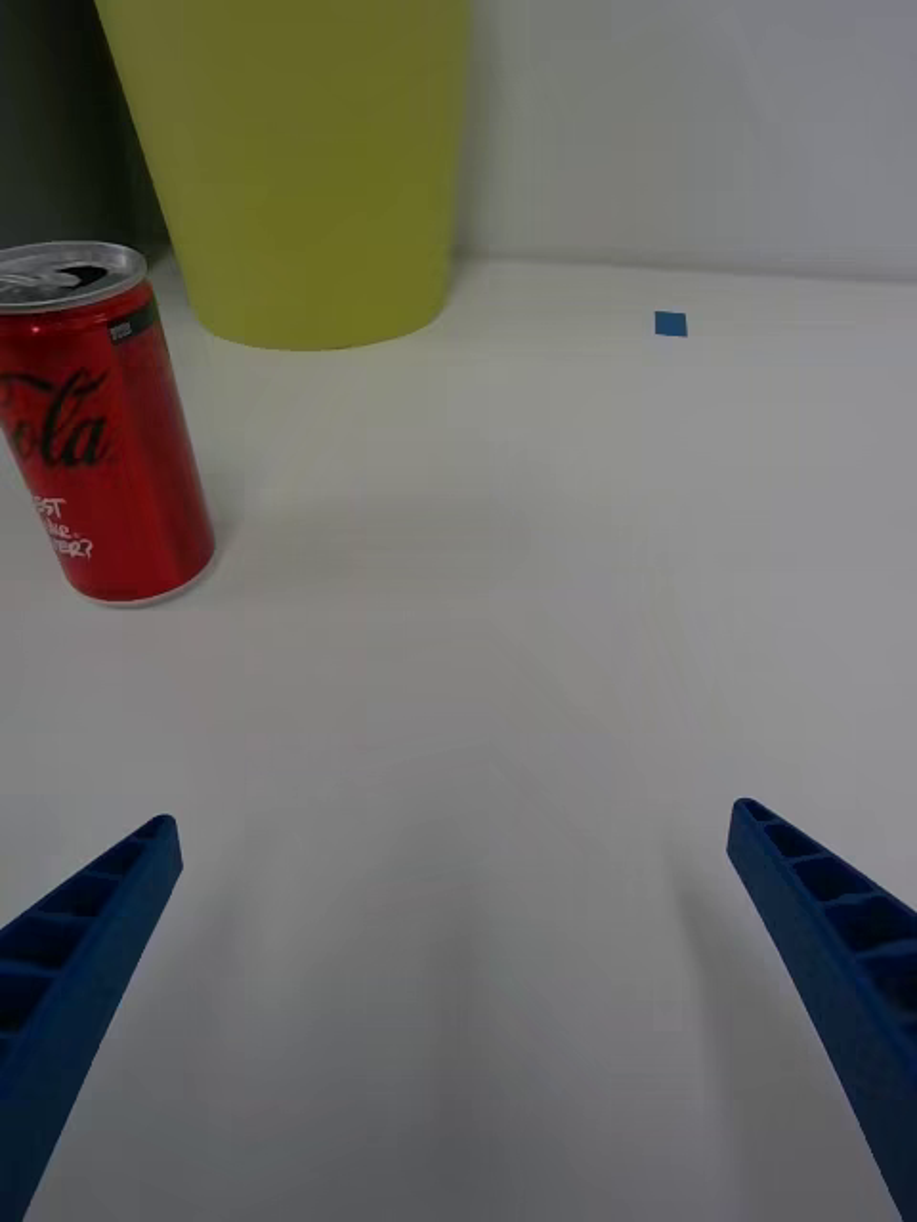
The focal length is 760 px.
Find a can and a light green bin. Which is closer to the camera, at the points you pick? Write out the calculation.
Can: pixel (100, 443), depth ≈ 21.3 cm
Light green bin: pixel (289, 153), depth ≈ 34.7 cm
Compare the depths: 21.3 < 34.7
Answer: can
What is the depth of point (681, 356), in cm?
42.0
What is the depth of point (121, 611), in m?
0.255
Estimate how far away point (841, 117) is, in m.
0.457
